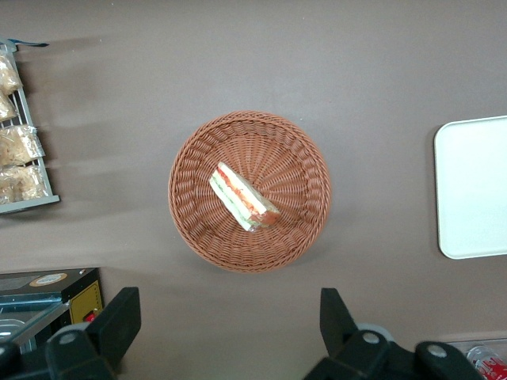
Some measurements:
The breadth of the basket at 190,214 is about 11.5 inches.
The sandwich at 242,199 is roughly 2.2 inches across.
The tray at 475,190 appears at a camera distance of 22.9 inches.
